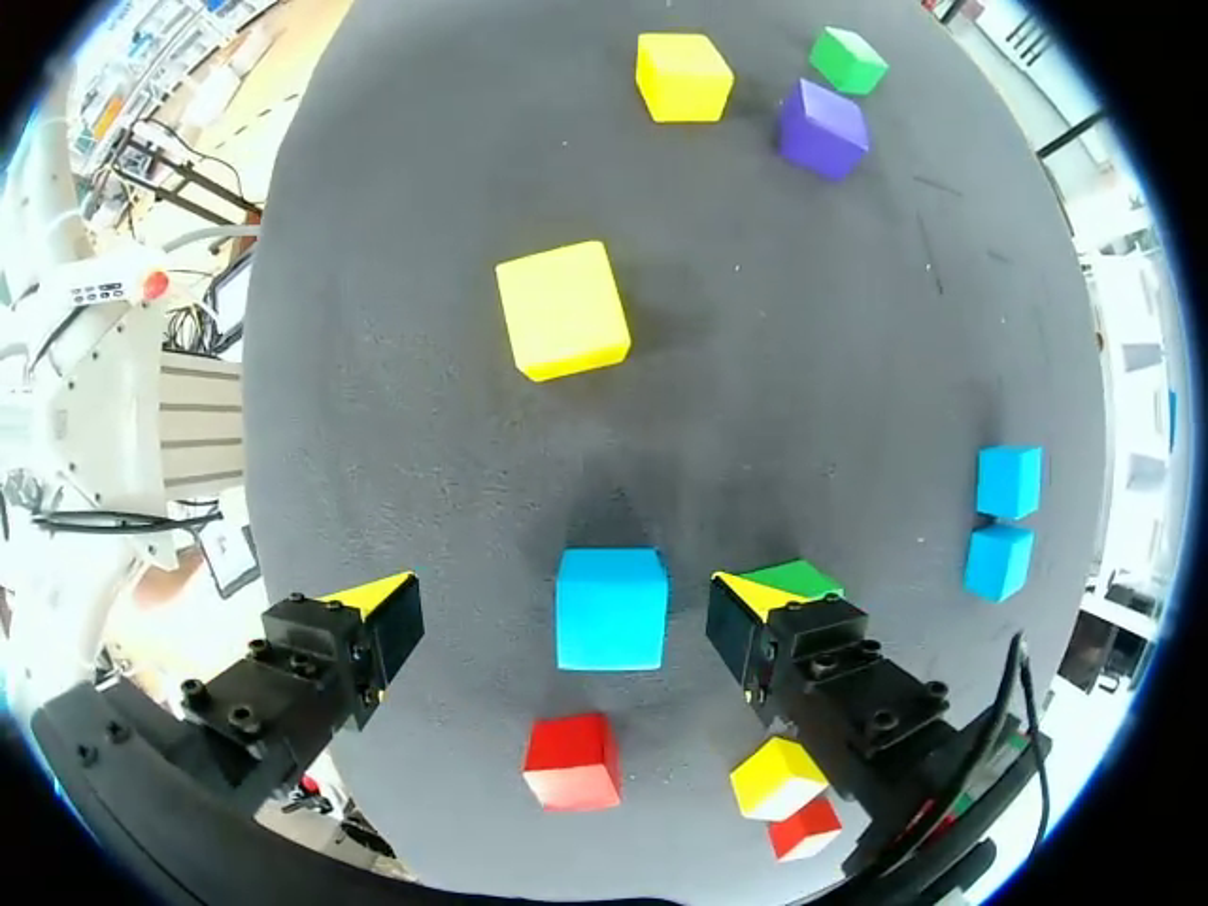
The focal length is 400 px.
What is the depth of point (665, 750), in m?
0.128
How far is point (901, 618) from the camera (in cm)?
12.0
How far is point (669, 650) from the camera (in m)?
0.127
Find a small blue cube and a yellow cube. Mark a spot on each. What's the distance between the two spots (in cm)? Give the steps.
Small blue cube: at (614, 589), depth ≈ 9.6 cm
Yellow cube: at (563, 312), depth ≈ 9.5 cm
Offset in the image plane ≈ 7.0 cm
Depth offset = 9.6 - 9.5 = 0.1 cm
Total distance = √(offset in the image plane² + depth offset²) = √(7.0² + 0.1²) = 7.0 cm
